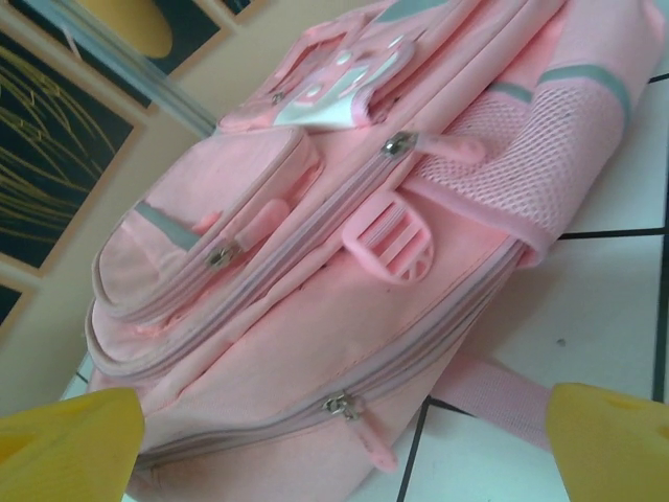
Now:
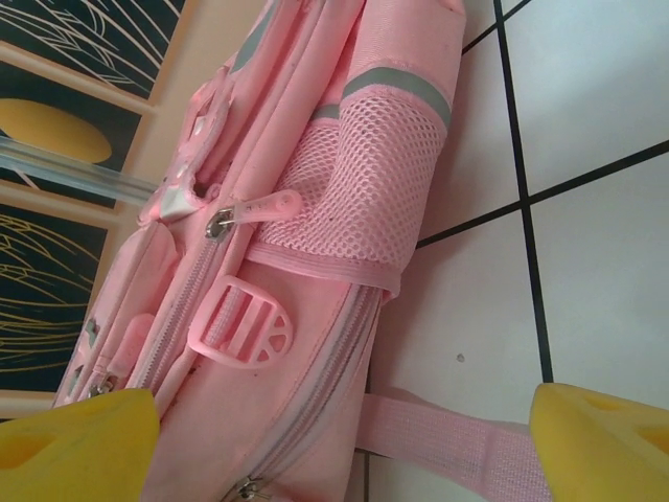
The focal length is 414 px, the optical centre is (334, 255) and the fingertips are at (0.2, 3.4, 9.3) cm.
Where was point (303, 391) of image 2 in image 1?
[431, 318]
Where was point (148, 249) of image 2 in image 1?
[299, 145]
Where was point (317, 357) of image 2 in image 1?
[451, 293]
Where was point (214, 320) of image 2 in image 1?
[374, 226]
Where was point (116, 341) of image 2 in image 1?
[250, 215]
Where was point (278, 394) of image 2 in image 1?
[404, 315]
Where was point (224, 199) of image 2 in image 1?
[399, 125]
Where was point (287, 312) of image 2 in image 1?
[434, 245]
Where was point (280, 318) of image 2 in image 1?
[429, 248]
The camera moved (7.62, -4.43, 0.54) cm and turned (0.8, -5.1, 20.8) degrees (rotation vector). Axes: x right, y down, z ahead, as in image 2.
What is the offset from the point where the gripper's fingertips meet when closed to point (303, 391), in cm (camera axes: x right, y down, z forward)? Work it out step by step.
In image 1: (431, 318)
Lens distortion: small
Corrected for the turn = (431, 318) rotated by (-0.8, 5.1, -20.8) degrees = (488, 279)
Parallax in x = 488 − 303 = 185 px
Pixels from centre = 488 − 334 = 154 px
Depth = (focal length × move right − pixels from centre × move ahead) / parallax = (414 × 7.62 − 154 × 0.54) / 185 = (3154.68 − 83.16) / 185 = 3071.52 / 185 = 16.6 cm
Right of the camera = (x − centre x) × depth / focal length = (303 − 334) × 16.6 / 414 = -1.2 cm
Down from the camera = (y − centre y) × depth / focal length = (391 − 255) × 16.6 / 414 = 5.5 cm
From the fingertips = (right, down, depth) − fingertips = (-1.2, 5.5, 16.6) − (0.2, 3.4, 9.3) = (-1.4, 2.1, 7.3) cm
Between the fingers? no
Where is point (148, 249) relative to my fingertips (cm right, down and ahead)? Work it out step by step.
In image 1: (299, 145)
Lens distortion: small
Corrected for the turn = (299, 145) rotated by (-0.8, 5.1, -20.8) degrees = (300, 165)
Parallax in x = 300 − 148 = 152 px
Pixels from centre = 300 − 334 = -34 px
Depth = (focal length × move right − pixels from centre × move ahead) / parallax = (414 × 7.62 − (-34) × 0.54) / 152 = (3154.68 − (-18.36)) / 152 = 3173.04 / 152 = 20.9 cm
Right of the camera = (x − centre x) × depth / focal length = (148 − 334) × 20.9 / 414 = -9.4 cm
Down from the camera = (y − centre y) × depth / focal length = (249 − 255) × 20.9 / 414 = -0.3 cm
From the fingertips = (right, down, depth) − fingertips = (-9.4, -0.3, 20.9) − (0.2, 3.4, 9.3) = (-9.6, -3.7, 11.6) cm
Between the fingers? no
